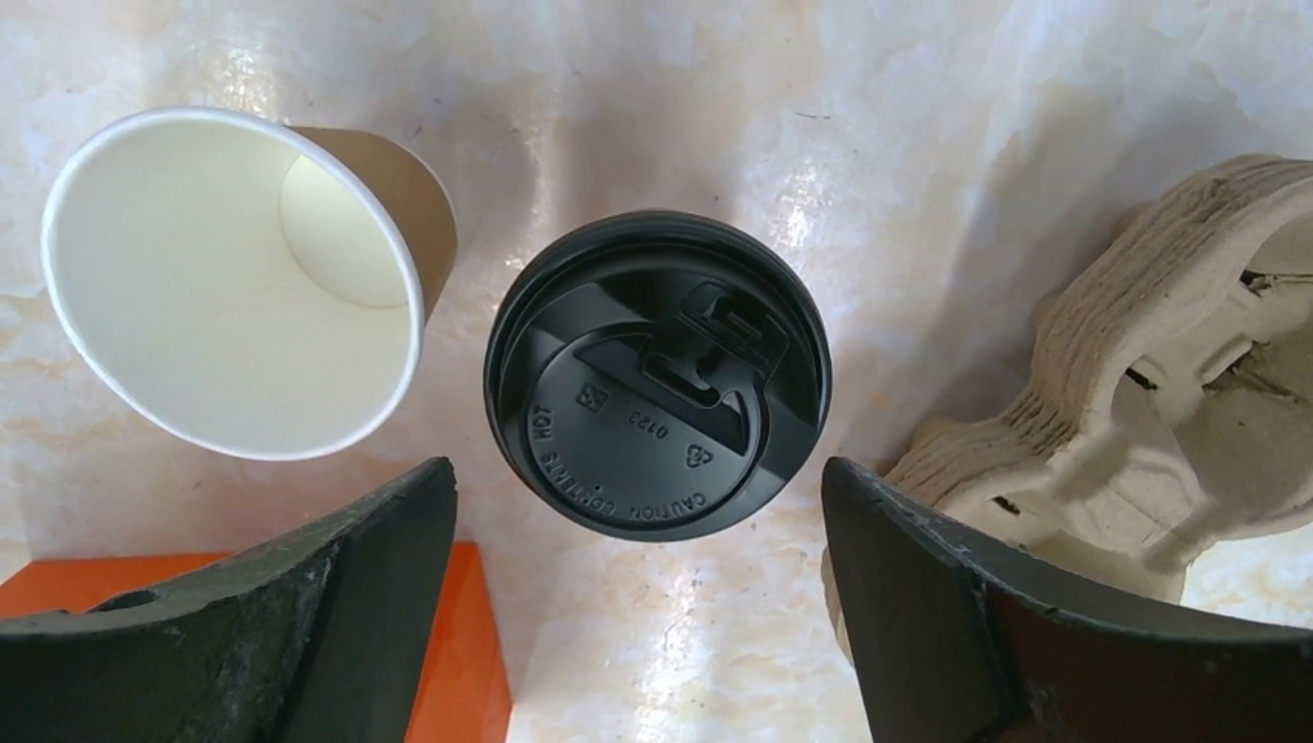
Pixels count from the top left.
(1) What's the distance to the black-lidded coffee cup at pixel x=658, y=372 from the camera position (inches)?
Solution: 6.2
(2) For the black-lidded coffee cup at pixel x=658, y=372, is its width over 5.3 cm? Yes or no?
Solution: Yes.
